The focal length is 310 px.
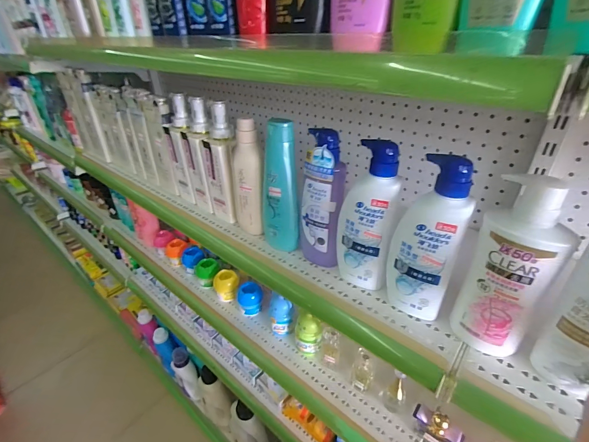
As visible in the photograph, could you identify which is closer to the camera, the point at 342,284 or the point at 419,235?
the point at 419,235

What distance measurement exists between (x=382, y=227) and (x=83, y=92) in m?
0.917

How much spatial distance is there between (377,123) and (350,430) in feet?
1.998

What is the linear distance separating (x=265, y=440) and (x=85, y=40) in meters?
1.221

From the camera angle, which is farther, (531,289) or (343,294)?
(343,294)

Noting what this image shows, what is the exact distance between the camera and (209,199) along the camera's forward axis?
0.659 meters

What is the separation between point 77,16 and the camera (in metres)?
0.654

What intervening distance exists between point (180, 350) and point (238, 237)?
87.0 centimetres

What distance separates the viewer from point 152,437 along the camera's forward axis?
5.027 ft

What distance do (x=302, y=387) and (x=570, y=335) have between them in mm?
489

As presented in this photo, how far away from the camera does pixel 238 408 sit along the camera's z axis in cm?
99.6

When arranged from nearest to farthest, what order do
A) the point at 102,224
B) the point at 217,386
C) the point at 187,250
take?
the point at 187,250 < the point at 217,386 < the point at 102,224

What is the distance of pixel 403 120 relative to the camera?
617 mm

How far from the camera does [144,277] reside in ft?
4.340

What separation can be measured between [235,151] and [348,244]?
0.816 ft

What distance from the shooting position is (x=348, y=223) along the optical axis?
17.05 inches

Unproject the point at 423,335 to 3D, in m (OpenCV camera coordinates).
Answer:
(0.171, 0.152, 0.403)

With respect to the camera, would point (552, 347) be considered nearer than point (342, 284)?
Yes

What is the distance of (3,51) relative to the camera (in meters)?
1.290

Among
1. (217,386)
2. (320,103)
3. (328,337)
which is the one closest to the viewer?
(328,337)

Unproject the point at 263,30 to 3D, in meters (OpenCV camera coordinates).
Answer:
(-0.038, -0.236, 0.379)

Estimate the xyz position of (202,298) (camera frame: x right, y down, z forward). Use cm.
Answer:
(-26.1, 22.1, 86.6)

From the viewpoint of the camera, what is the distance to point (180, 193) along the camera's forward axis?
2.444 feet
